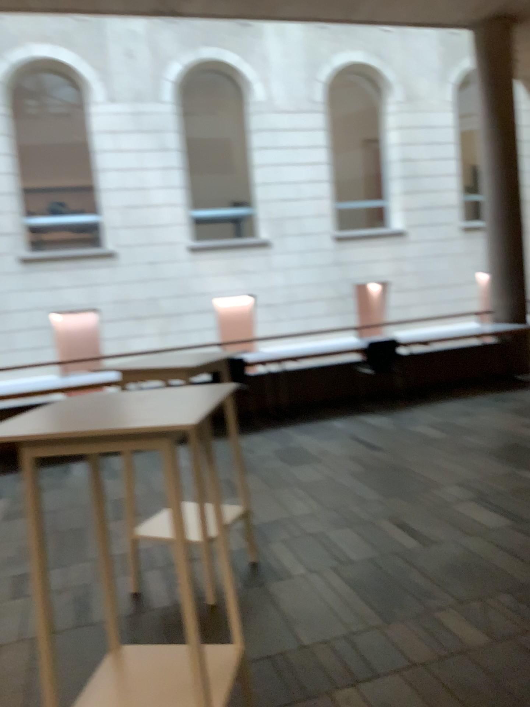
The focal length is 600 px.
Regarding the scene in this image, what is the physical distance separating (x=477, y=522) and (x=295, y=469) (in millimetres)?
1675

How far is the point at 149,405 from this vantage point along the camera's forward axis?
1.73 meters

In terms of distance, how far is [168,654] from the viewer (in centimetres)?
200

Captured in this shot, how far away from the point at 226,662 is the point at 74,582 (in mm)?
1591

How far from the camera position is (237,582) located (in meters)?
3.04

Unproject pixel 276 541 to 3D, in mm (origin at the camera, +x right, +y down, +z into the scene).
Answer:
(58, 1111, 3490)

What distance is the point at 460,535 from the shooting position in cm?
333

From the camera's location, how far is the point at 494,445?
4941 millimetres

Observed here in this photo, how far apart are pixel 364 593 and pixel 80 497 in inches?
98.2

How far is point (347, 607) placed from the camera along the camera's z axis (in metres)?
2.72

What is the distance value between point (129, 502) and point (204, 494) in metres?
0.64

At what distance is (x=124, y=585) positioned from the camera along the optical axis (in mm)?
3074

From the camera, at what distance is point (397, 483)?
4.27 meters

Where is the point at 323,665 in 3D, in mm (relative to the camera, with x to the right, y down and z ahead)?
(222, 1226, 2328)

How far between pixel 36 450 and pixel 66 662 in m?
1.43

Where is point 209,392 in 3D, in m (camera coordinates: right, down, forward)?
(-0.17, 0.12, 1.78)

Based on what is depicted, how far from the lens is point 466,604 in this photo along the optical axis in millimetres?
2645
